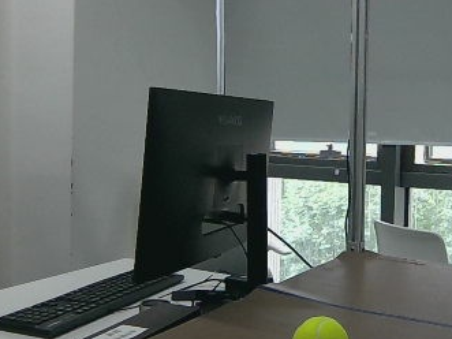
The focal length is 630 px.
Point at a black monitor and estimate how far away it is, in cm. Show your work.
Pixel: (202, 140)
Endpoints: (200, 267), (207, 93)
Apparent size = sqrt((207 - 200)**2 + (267 - 93)**2) = 174 px
Real size ~ 32.3 cm
Depth = focal length * real size / apparent size = 630 * 32.3 / 174 = 116.9 cm
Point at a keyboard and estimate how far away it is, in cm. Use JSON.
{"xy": [63, 313], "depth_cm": 120.6}
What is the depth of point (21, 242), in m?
2.352
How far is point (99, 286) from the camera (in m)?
1.398
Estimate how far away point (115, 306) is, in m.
1.287
